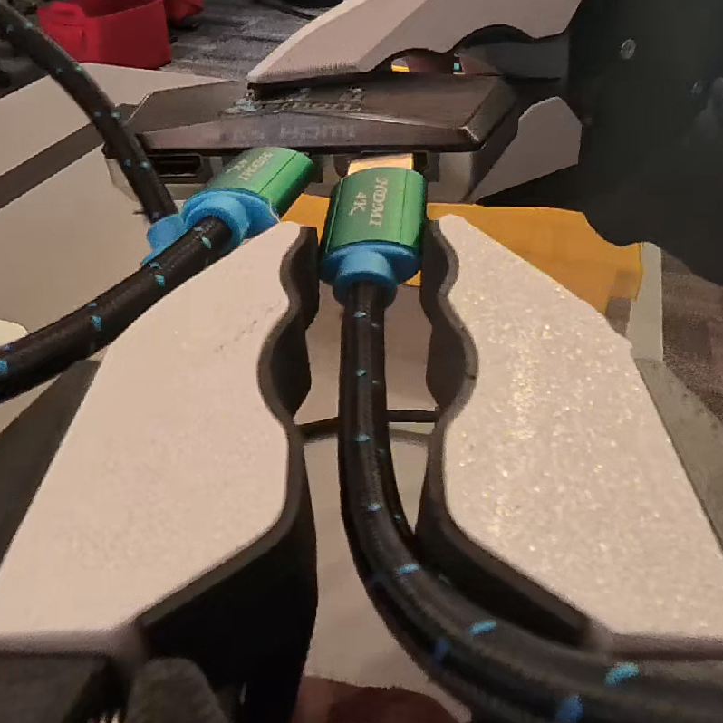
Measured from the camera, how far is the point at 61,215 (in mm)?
642

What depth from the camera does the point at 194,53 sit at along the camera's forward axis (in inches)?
122.12

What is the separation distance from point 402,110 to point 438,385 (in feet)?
0.280

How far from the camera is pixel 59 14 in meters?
2.639

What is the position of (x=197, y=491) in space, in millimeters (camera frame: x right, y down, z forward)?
(-17, 13, 77)

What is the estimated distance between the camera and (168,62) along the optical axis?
2971 mm

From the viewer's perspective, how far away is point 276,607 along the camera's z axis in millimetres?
75

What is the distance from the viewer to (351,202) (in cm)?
13.5

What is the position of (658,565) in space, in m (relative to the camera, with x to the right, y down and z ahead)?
(0.027, 0.018, 0.070)

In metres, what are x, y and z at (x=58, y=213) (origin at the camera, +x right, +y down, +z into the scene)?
(-0.273, -0.138, 0.646)

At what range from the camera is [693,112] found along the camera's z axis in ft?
0.795

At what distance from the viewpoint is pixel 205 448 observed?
0.082 m

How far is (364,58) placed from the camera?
17.3 cm
